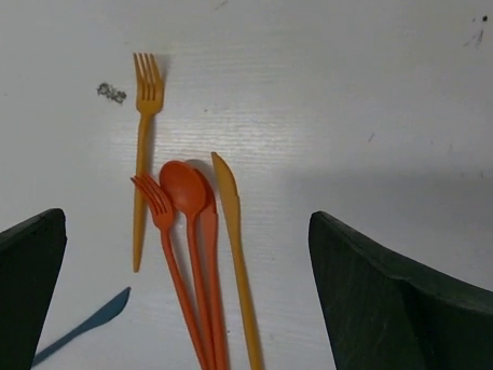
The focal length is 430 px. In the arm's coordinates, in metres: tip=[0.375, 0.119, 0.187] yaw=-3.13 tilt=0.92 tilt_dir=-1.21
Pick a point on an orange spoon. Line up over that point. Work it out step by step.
Orange spoon: pixel (178, 179)
Where the gripper would land: (291, 187)
Gap right in the picture ≈ -0.081 m
Gap up in the picture ≈ 0.004 m
Picture right, in the arm's axes = (cos(yaw), sin(yaw)) = (cos(-3.13), sin(-3.13)) = (-1.000, -0.012)
Picture up, in the arm's axes = (-sin(yaw), cos(yaw)) = (0.012, -1.000)
Move = gap right · picture right + gap up · picture up = -0.081 · (-1.000, -0.012) + 0.004 · (0.012, -1.000) = (0.081, -0.003) m
Goal = tip + move = (0.375, 0.119) + (0.081, -0.003) = (0.456, 0.116) m
Length of the move = √(0.081² + (-0.003)²) = 0.081 m
Lined up before the move (within 0.02 m)? 0.081 ≥ 0.02, so no
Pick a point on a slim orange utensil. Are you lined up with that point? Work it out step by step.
Slim orange utensil: pixel (150, 82)
Where the gripper would land: (291, 187)
Gap right in the picture ≈ -0.110 m
Gap up in the picture ≈ 0.080 m
Picture right, in the arm's axes = (cos(yaw), sin(yaw)) = (cos(-3.13), sin(-3.13)) = (-1.000, -0.012)
Picture up, in the arm's axes = (-sin(yaw), cos(yaw)) = (0.012, -1.000)
Move = gap right · picture right + gap up · picture up = -0.110 · (-1.000, -0.012) + 0.080 · (0.012, -1.000) = (0.111, -0.079) m
Goal = tip + move = (0.375, 0.119) + (0.111, -0.079) = (0.486, 0.040) m
Length of the move = √(0.111² + (-0.079)²) = 0.136 m
Lined up (within 0.02 m)? 0.136 ≥ 0.02, so no
